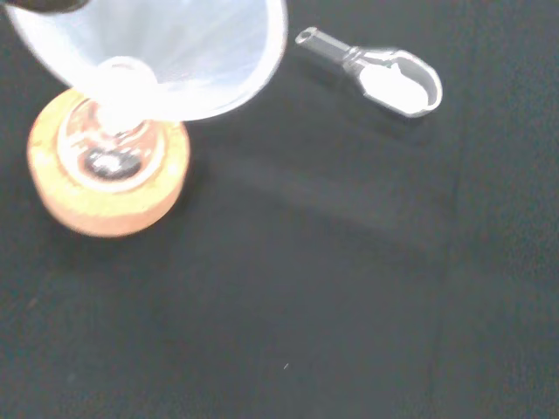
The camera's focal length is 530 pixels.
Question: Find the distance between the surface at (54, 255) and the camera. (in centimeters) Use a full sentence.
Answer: The camera sees the surface at (54, 255) at a depth of 28.1 centimeters.

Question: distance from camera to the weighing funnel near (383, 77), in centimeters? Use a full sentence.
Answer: The z-distance from the camera to the weighing funnel near (383, 77) is 37.9 centimeters.

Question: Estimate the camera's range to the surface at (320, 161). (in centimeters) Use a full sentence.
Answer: The surface at (320, 161) lies at roughly 34.6 centimeters from the camera.

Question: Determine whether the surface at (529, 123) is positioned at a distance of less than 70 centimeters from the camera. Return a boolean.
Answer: True

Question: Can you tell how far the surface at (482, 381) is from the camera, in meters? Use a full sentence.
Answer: Looking through the camera, the surface at (482, 381) is about 0.324 meters away.

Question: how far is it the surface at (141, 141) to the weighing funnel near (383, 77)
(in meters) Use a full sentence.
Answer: As the crow flies, the surface at (141, 141) to the weighing funnel near (383, 77) is 0.190 meters.

